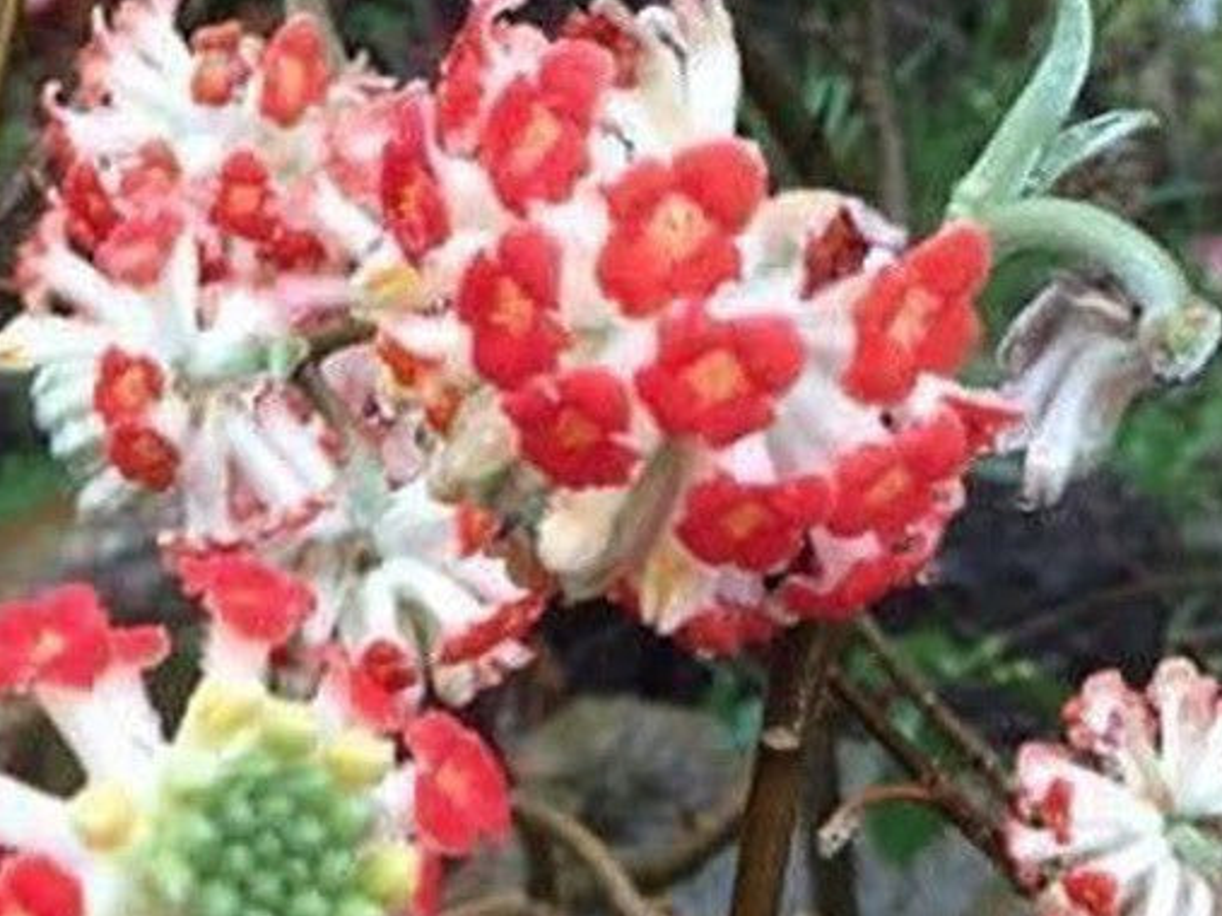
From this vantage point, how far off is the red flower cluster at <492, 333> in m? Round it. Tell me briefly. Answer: It's roughly 0.61 m from the lens.
